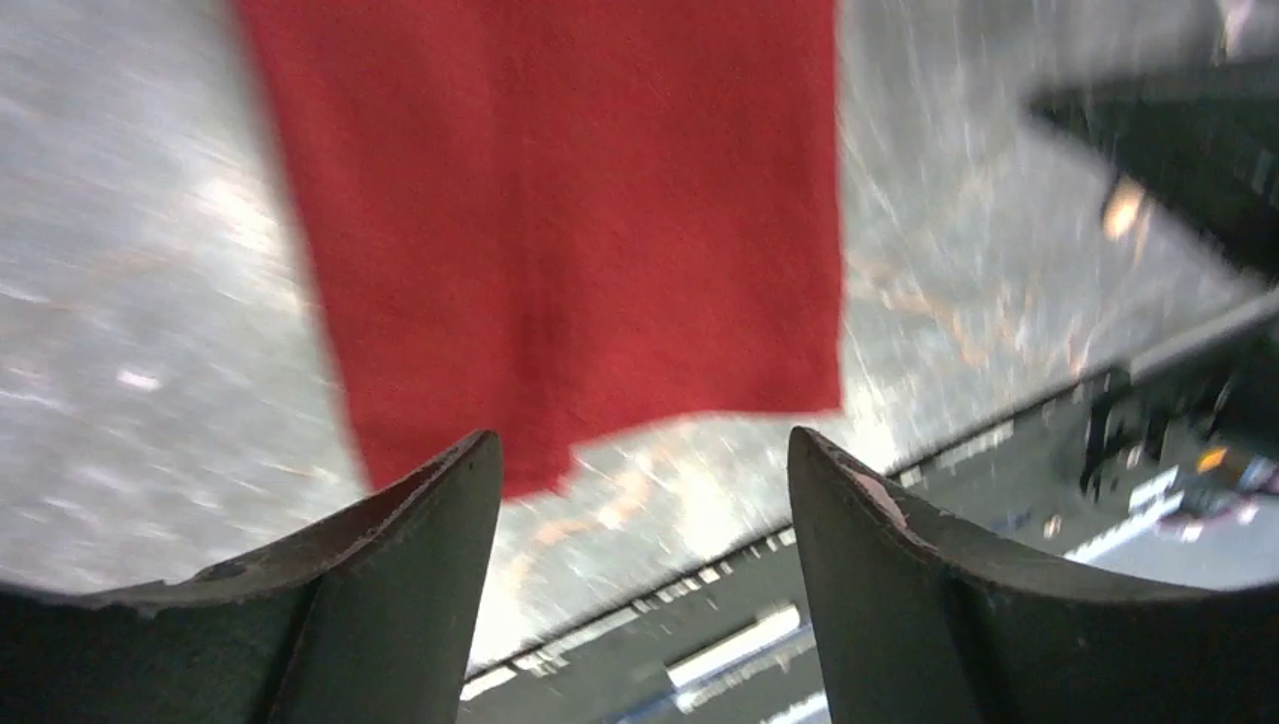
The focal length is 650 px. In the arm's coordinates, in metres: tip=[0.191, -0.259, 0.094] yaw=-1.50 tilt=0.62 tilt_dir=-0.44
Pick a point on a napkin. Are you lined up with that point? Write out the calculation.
Napkin: at (558, 227)
Spot straight below the gripper: (564, 341)
Offset right in the picture ~ 0.000 m
Offset up in the picture ~ 0.039 m
Picture right, in the arm's axes = (cos(yaw), sin(yaw)) = (cos(-1.50), sin(-1.50)) = (0.071, -0.997)
Picture up, in the arm's axes = (-sin(yaw), cos(yaw)) = (0.997, 0.071)
Move = offset right * picture right + offset up * picture up = 0.000 * (0.071, -0.997) + 0.039 * (0.997, 0.071) = (0.039, 0.003) m
Target = tip + move = (0.191, -0.259) + (0.039, 0.003) = (0.230, -0.256) m
Length of the move = sqrt(0.039**2 + 0.003**2) = 0.039 m
Lined up (within 0.02 m)? 0.039 >= 0.02, so no
